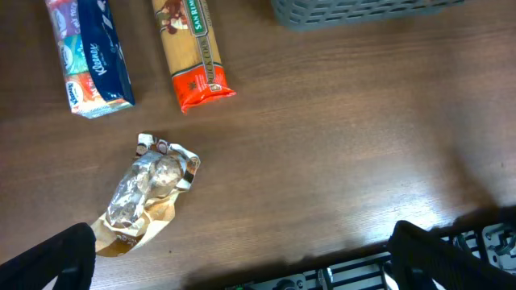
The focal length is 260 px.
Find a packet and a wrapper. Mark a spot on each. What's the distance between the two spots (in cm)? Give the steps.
Packet: pixel (99, 92), depth ≈ 35.7 cm
Wrapper: pixel (160, 174), depth ≈ 36.2 cm
Difference across the image ≈ 14.0 cm
Depth difference = 36.2 - 35.7 = 0.5 cm
Straight-line distance = √(difference across the image² + depth difference²) = √(14.0² + 0.5²) = 14.0 cm
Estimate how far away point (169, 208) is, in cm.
38.1
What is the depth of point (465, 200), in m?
0.455
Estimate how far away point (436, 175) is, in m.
0.454
